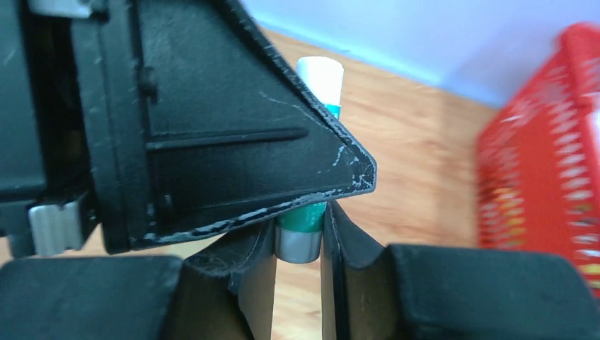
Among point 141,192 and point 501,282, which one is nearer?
point 501,282

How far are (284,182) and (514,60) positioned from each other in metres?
0.677

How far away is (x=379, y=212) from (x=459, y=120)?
0.289 metres

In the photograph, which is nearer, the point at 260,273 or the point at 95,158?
the point at 95,158

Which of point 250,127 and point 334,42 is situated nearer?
point 250,127

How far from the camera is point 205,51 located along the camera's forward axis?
3.08 inches

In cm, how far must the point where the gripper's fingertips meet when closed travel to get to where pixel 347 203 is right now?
36.8

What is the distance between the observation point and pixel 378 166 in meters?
0.544

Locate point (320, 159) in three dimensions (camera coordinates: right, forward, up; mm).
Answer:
(8, 100, 3)

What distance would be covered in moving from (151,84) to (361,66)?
637 millimetres

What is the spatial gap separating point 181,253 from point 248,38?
1.343 ft

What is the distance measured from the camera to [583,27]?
1.309 feet

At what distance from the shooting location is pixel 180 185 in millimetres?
80

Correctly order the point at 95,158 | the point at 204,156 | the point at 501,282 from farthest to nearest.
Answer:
the point at 204,156, the point at 95,158, the point at 501,282

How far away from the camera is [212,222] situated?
0.080 m

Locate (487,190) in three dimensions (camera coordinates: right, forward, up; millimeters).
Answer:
(323, 510, -37)

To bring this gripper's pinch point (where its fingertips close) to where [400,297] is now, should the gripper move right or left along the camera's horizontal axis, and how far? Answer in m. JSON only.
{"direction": "right", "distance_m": 0.019}

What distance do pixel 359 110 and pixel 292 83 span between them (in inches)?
20.75

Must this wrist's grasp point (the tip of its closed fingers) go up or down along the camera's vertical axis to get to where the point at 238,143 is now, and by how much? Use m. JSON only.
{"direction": "up", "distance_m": 0.025}

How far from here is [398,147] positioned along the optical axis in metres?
0.569

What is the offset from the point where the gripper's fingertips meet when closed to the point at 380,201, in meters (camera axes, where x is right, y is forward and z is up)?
(0.147, 0.365, -0.038)

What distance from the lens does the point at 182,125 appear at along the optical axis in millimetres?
78

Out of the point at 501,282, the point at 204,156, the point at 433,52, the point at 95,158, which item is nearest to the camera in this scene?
the point at 501,282

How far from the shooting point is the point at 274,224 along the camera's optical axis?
11.7 centimetres

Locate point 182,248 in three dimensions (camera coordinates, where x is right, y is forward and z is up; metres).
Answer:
(-0.164, 0.431, -0.115)

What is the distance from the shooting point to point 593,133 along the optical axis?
0.327 m
